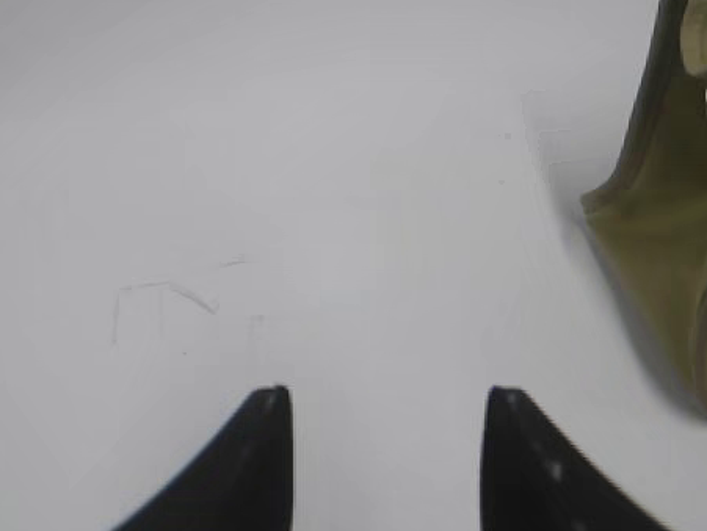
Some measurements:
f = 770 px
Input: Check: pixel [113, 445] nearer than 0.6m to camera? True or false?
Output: true
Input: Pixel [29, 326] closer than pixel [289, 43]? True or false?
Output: true
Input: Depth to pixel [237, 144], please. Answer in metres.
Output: ~0.538m
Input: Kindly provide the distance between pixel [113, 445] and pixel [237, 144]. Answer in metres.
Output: ~0.229m
